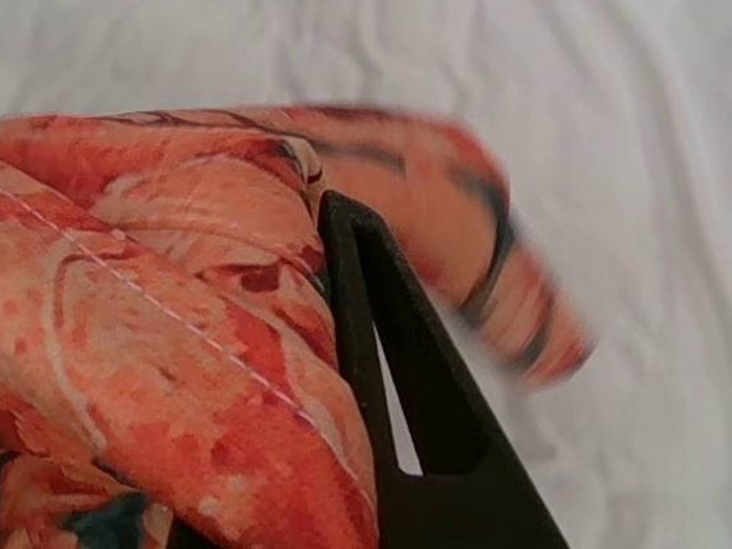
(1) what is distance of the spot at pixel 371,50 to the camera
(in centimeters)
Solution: 54 centimeters, roughly.
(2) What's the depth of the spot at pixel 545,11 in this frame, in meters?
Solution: Depth: 0.53 meters.
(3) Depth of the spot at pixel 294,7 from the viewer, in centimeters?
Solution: Its depth is about 55 centimeters.
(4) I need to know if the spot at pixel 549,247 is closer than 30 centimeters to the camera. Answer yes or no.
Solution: no
